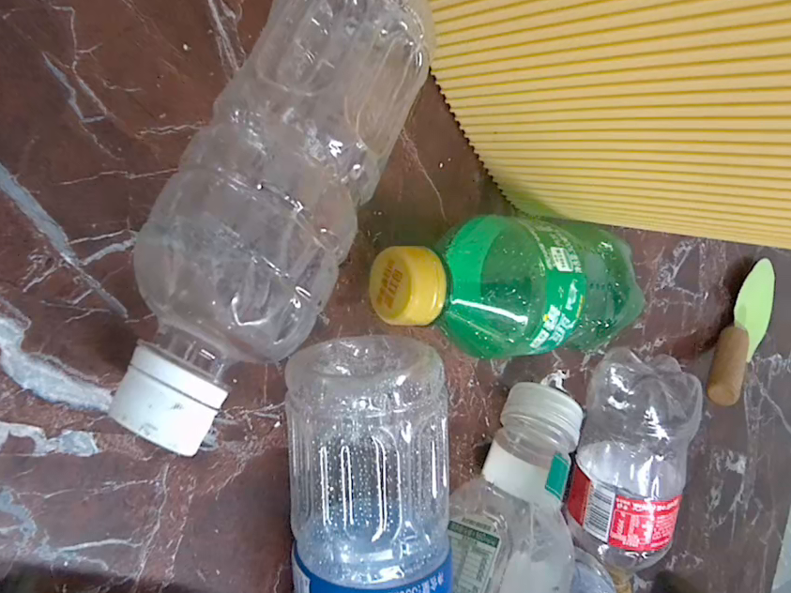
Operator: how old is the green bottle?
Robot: Can't tell from a photo.
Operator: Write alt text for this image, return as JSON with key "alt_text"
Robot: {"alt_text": "Several plastic bottles, a yellow ridged sheet and a small wooden-handled tool on a reddish-brown marbled surface"}
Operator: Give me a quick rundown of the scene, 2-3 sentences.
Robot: Several plastic bottles are lying around on a dark reddish-brown marbled surface, mostly clear ones plus a green one with a yellow cap. A yellow ridged sheet covers the top right corner. On the right there's a small tool with a light green blade and a wooden handle.
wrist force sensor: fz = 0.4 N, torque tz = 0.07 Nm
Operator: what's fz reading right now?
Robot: The wrist sensor's fz is reading 0.4 N.
Operator: Wider than 10 mm? I mean the white cap at (167, 402). (Y/N)
Robot: Y.
